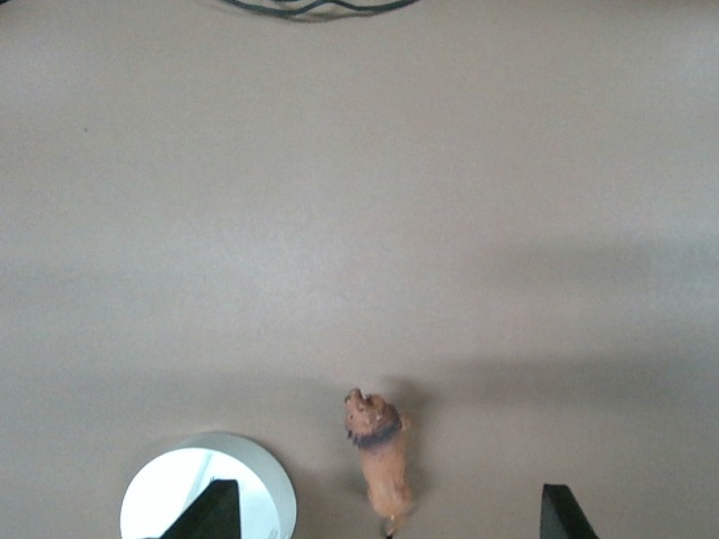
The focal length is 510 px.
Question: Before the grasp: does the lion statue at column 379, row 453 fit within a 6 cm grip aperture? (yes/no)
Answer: Yes

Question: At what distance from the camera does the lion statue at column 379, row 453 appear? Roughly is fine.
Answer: Roughly 32 cm

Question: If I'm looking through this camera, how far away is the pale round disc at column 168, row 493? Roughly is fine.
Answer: Roughly 36 cm

